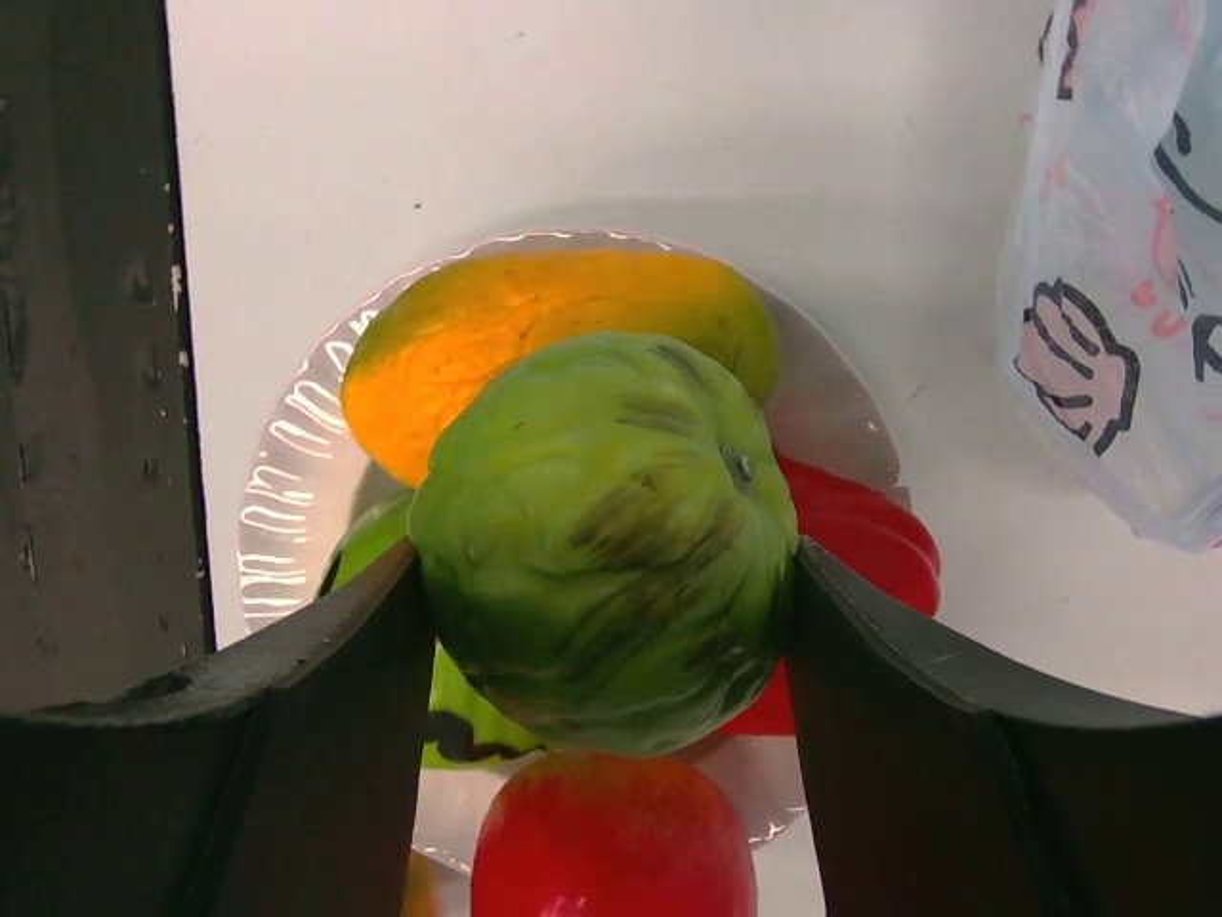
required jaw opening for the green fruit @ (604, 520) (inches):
2.5
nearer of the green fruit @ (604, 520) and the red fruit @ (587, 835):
green fruit
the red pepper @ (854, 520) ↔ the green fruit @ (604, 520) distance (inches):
4.3
